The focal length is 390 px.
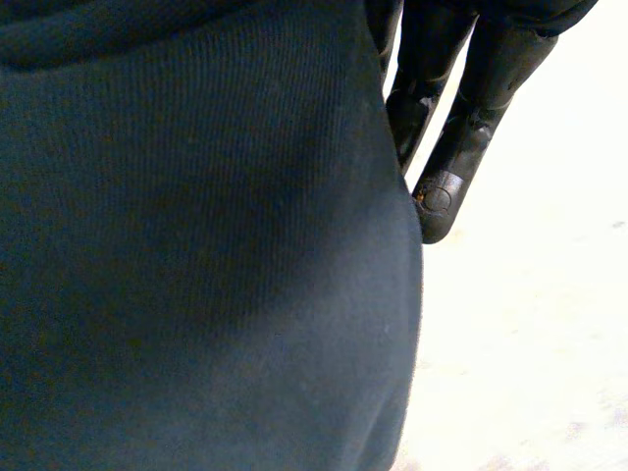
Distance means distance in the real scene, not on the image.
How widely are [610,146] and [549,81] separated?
0.13 m

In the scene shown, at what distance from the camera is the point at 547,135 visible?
0.54 m

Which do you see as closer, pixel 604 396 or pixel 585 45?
pixel 604 396

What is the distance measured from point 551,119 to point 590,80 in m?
0.08

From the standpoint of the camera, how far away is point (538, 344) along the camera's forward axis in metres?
0.47

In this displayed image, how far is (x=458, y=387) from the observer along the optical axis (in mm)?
469

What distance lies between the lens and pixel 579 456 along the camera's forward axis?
16.96 inches

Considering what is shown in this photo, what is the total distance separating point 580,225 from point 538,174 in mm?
86

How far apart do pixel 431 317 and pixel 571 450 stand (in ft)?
0.68

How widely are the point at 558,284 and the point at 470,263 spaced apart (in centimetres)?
10.9

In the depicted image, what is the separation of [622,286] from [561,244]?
8.2 cm

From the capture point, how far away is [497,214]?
522 mm

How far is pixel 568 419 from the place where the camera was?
44.2 cm

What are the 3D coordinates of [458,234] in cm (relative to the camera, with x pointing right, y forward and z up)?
(20.0, 52.2, -0.2)

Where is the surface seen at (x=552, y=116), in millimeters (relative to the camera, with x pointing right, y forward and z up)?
(348, 550, 167)

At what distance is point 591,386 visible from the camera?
44.9cm

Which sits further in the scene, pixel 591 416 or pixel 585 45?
pixel 585 45

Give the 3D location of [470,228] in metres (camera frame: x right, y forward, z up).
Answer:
(0.216, 0.522, 0.006)

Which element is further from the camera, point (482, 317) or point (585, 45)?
point (585, 45)

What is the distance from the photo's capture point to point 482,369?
0.47 meters

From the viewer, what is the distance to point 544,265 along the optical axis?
19.46 inches
